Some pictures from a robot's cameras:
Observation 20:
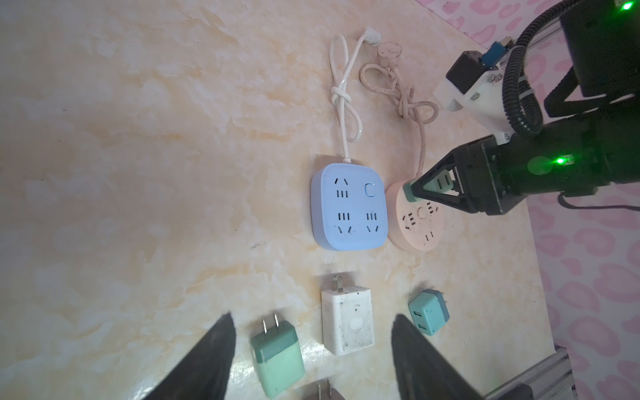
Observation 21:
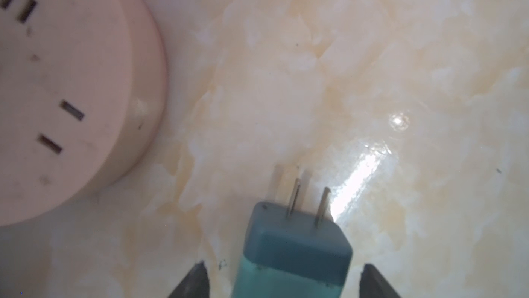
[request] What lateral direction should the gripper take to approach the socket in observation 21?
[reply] Left.
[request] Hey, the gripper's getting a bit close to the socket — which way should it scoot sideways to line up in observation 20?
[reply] Right.
